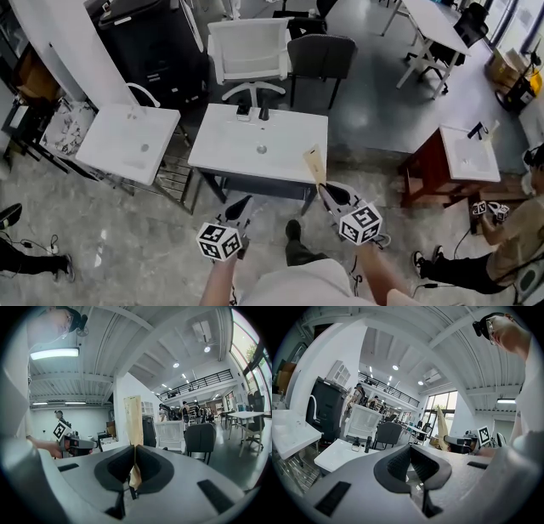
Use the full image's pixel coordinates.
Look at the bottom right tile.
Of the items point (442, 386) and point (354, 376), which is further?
point (442, 386)

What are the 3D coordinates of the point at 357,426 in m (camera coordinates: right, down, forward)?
(-0.781, 0.200, 0.808)

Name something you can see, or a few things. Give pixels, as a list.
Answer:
- counter (340, 454)

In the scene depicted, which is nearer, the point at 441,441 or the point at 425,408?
the point at 441,441

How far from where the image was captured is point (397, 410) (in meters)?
6.891

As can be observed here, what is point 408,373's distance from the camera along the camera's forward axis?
5.394 meters

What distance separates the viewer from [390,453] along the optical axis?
7.3 centimetres

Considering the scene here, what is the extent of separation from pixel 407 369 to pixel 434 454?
6.212m

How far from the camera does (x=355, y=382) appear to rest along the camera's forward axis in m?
2.738

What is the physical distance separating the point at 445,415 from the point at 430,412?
5.160 ft

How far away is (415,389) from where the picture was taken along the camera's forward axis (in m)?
6.810

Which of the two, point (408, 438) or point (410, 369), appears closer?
point (408, 438)

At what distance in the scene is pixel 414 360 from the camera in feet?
12.654

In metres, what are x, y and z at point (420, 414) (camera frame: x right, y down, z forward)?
(1.168, 0.043, 6.609)

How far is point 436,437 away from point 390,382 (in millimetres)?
6132

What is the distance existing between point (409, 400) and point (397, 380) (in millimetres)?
2394

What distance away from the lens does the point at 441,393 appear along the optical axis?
534.6cm

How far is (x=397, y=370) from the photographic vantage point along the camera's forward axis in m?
5.074
